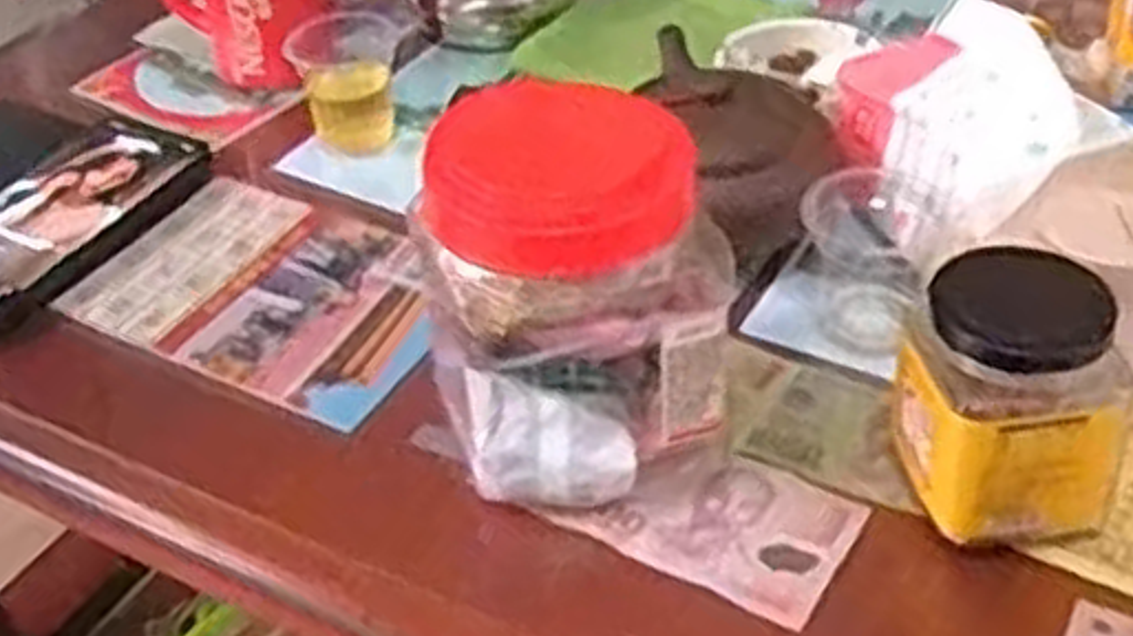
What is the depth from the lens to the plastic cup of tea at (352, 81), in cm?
78.9
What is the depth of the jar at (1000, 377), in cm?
51.0
